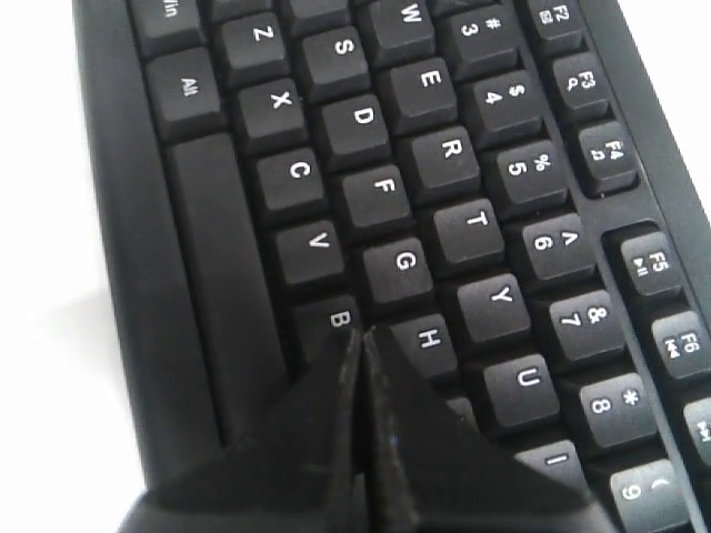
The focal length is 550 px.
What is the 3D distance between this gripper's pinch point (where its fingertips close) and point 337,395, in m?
0.04

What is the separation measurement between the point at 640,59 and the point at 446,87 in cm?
5.1

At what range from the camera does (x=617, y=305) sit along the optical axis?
0.417 feet

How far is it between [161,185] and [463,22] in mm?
86

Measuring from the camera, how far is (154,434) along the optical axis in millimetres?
126

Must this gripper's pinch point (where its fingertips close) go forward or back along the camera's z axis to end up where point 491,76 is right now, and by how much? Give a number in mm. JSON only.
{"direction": "forward", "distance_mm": 19}

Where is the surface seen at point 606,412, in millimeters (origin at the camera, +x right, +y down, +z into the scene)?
(54, 37, 120)

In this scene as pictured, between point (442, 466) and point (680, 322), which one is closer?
point (442, 466)

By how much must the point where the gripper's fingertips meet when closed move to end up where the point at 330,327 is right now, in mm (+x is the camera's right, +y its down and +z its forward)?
(-7, -15, 5)

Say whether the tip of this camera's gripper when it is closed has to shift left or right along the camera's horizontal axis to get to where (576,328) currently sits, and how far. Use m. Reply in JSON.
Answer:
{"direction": "right", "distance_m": 0.048}

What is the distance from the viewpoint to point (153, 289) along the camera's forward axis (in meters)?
0.13

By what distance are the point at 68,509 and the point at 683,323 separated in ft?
0.50

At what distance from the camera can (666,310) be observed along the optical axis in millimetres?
126

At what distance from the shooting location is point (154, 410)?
127 mm

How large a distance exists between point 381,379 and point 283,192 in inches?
2.25

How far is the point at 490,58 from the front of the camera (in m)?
0.14

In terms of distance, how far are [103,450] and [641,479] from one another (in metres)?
0.12

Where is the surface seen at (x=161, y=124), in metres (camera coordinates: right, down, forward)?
(-0.048, -0.030, 0.137)

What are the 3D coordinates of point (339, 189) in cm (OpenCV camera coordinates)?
(-0.4, -1.3, 13.2)

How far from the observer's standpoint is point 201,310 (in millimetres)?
129

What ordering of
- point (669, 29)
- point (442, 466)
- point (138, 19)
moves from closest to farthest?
point (442, 466) → point (138, 19) → point (669, 29)

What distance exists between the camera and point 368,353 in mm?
102

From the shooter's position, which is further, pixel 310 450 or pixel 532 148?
pixel 532 148

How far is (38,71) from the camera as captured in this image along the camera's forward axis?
0.519 ft

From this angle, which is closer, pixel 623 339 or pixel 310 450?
pixel 310 450

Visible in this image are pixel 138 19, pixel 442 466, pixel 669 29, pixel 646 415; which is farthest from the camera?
pixel 669 29

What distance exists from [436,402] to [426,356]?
40mm
